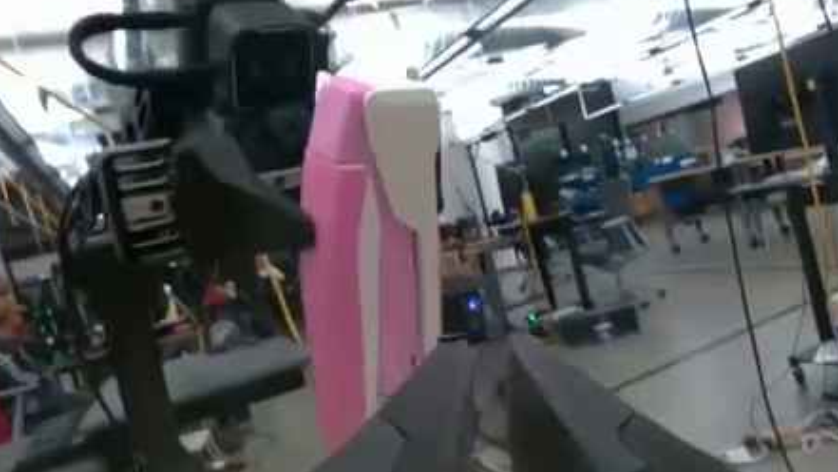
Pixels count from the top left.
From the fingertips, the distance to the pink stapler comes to 5.7in.
